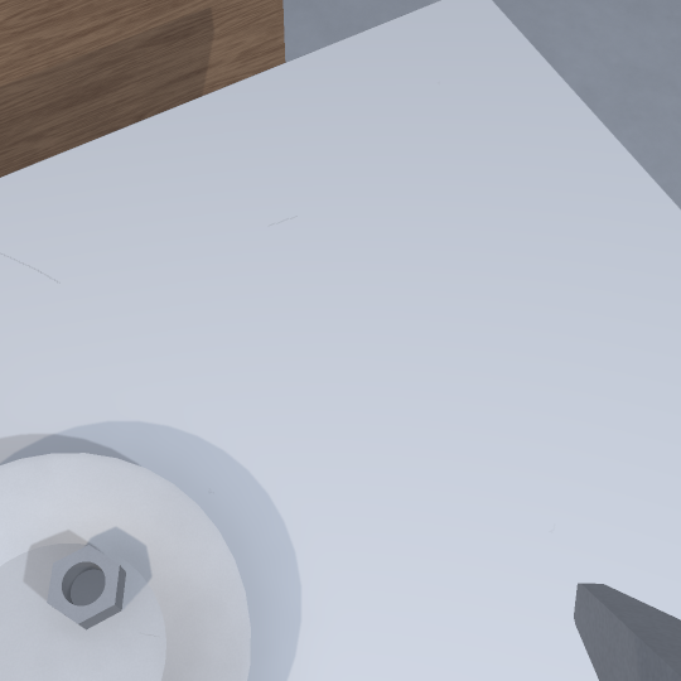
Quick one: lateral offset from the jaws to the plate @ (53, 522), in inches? Left: 3.8in.
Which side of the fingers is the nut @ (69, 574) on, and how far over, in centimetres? Left: 8.6cm.
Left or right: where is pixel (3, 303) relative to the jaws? Left.
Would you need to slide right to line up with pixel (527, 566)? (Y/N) Y.
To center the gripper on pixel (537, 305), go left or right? Right.
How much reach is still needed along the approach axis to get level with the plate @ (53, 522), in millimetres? About 202mm.
